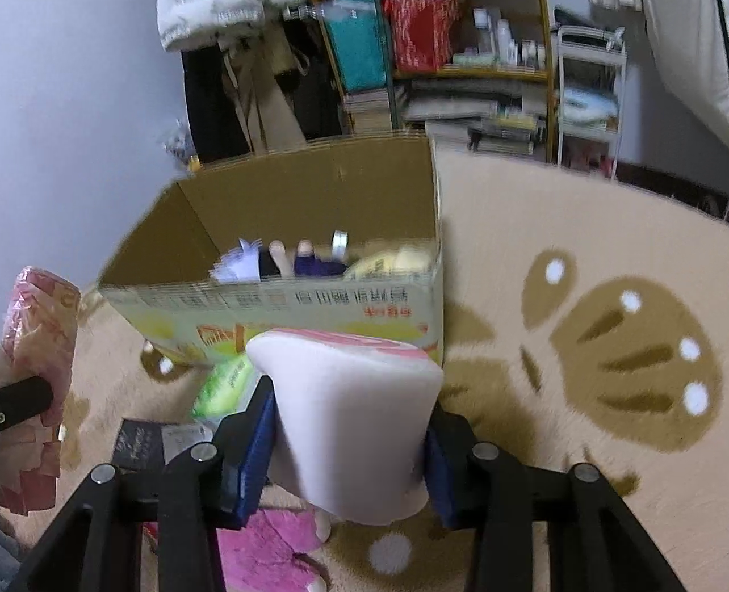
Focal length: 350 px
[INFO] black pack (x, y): (141, 446)
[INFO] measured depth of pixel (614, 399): 18.9 centimetres
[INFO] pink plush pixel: (265, 554)
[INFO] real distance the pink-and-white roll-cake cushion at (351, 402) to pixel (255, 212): 26.6 centimetres
